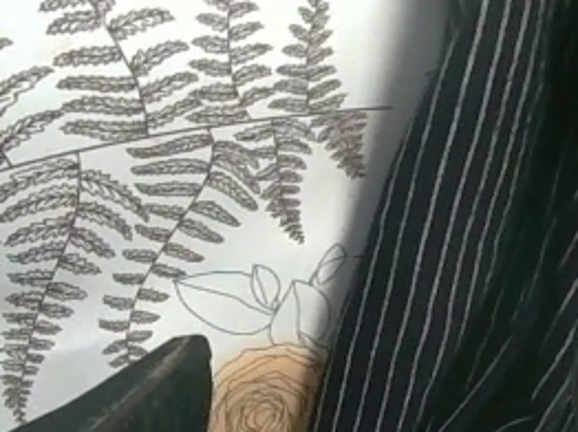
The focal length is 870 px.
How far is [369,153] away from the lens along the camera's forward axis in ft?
0.623

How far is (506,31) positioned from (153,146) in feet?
0.241

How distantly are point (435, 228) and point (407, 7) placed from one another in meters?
0.047

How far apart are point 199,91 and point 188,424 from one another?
0.207 ft

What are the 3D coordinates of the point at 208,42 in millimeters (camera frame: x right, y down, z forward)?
(-14, -32, 165)

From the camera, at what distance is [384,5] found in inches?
7.01

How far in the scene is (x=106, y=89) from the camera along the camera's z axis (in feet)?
0.526

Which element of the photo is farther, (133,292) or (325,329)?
(325,329)

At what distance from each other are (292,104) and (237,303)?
0.146 feet

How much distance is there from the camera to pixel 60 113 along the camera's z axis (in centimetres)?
15.8

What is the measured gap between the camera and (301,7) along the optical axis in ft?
0.560

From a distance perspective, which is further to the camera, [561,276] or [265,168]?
[561,276]

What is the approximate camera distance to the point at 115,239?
0.563ft

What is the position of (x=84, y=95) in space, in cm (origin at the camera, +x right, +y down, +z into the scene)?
(-3.5, -2.1, 15.9)

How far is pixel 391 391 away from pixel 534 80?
0.078 m

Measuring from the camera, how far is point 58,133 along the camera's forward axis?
159mm

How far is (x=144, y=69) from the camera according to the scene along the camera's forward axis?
0.530ft

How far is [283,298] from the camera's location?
0.194m

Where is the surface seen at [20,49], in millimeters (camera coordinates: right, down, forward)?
(-44, -28, 152)

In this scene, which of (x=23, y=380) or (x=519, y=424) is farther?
(x=519, y=424)
